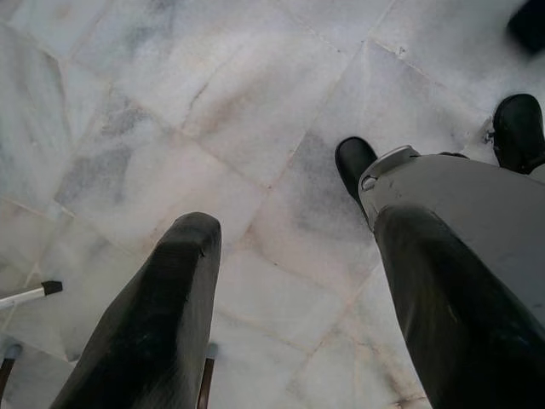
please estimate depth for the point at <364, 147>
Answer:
23.5 in
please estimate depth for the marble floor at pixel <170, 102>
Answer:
24.8 in
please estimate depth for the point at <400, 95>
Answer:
23.2 in
